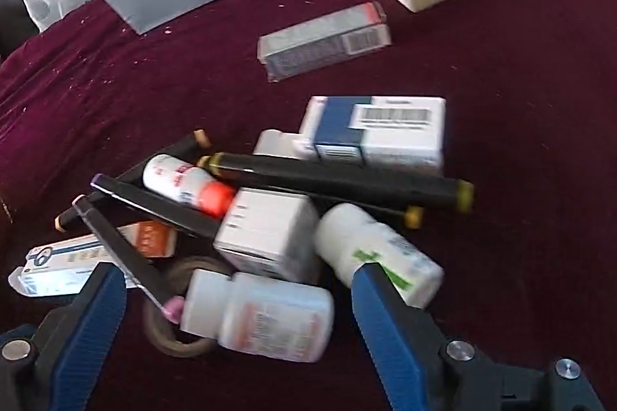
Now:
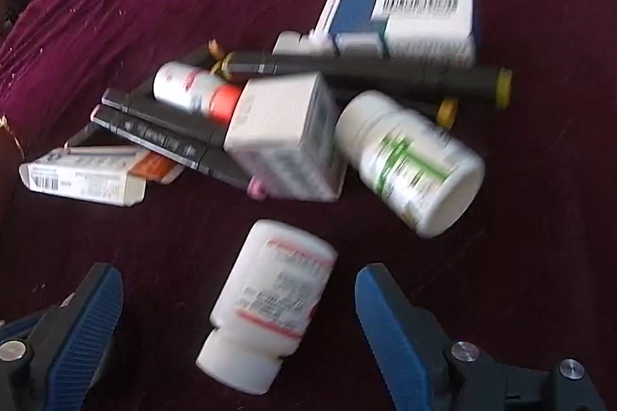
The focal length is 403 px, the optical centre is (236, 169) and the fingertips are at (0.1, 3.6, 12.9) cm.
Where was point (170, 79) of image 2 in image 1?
[160, 173]
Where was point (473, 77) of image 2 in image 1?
[439, 187]
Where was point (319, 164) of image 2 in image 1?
[298, 271]
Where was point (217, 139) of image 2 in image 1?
[206, 233]
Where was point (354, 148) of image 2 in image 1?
[330, 252]
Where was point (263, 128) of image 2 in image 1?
[249, 239]
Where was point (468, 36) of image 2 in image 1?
[437, 148]
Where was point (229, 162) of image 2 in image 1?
[217, 256]
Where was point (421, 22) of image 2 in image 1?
[395, 134]
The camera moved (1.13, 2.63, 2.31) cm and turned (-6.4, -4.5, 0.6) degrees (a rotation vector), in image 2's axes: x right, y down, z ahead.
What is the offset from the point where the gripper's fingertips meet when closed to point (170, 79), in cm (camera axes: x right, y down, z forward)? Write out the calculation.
In image 1: (160, 173)
Lens distortion: small
Without the rotation = (160, 173) rotated by (6.4, 4.5, -0.6) degrees = (192, 129)
Shift in y = 129 − 79 = 50 px
Pixels from centre = 129 − 169 = -40 px
Depth = (focal length × move down − pixels from centre × move ahead) / shift = (403 × 2.63 − (-40) × 2.31) / 50 = (1059.89 − (-92.4)) / 50 = 1152.29 / 50 = 23.0 cm
Right of the camera ≈ -3.9 cm
Down from the camera ≈ -5.3 cm
From the fingertips = (right, down, depth) − fingertips = (-3.9, -5.3, 23.0) − (0.1, 3.6, 12.9) = (-4.0, -8.9, 10.1) cm
Between the fingers? no
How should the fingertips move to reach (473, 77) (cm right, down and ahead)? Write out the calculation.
In image 1: (439, 187)
Lens distortion: too large to triangulate
Depth ≈ 13.8 cm
Right of the camera ≈ 9.5 cm
Down from the camera ≈ -3.7 cm
From the fingertips = (right, down, depth) − fingertips = (9.5, -3.7, 13.8) − (0.1, 3.6, 12.9) = (9.4, -7.3, 0.9) cm
Between the fingers? no
